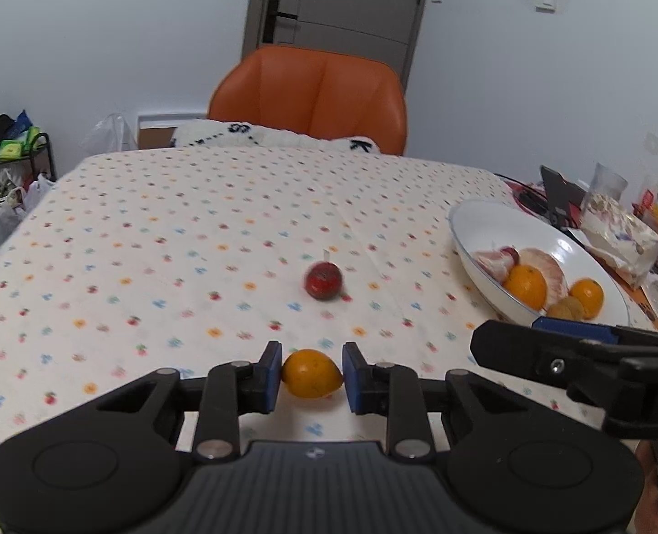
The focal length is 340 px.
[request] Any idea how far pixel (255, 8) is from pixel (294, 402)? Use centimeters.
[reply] Approximately 165.4 cm.
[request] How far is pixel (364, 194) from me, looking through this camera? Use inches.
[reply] Approximately 15.2 in.
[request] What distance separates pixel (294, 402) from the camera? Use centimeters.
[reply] Approximately 16.3 cm.
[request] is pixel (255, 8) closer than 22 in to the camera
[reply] No.
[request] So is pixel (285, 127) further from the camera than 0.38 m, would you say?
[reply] Yes.
